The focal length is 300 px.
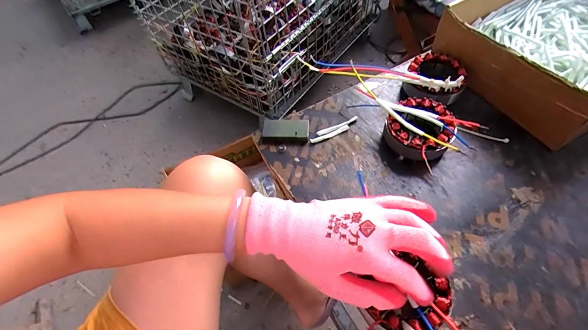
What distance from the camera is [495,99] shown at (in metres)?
0.44

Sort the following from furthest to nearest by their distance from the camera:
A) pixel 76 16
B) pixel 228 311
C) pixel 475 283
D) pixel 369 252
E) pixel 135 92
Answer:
pixel 76 16, pixel 135 92, pixel 228 311, pixel 475 283, pixel 369 252

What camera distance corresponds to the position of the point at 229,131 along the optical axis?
4.110 ft

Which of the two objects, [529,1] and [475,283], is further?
[529,1]

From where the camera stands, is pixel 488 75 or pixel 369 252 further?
pixel 488 75

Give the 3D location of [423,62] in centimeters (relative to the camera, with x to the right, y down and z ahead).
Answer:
(19.7, -15.7, 46.1)

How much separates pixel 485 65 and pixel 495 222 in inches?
8.96

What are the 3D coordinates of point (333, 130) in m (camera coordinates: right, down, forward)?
(0.057, -0.050, 0.439)

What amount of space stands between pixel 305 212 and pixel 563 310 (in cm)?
27.9

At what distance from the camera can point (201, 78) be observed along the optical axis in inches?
47.37

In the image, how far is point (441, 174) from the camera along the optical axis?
1.293ft

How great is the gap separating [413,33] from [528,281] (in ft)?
2.99

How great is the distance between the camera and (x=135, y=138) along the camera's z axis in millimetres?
1284

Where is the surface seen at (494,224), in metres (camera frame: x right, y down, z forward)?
(0.234, 0.069, 0.354)

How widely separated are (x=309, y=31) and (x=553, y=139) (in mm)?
763

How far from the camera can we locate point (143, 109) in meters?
1.35

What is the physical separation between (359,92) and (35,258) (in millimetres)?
431

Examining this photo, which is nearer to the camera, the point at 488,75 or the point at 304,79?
the point at 488,75

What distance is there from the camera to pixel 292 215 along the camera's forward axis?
0.27 meters

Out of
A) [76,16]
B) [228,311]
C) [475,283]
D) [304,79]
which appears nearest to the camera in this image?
[475,283]

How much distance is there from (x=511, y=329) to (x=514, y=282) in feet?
0.15

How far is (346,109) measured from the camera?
461mm

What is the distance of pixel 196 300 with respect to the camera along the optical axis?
1.237 feet
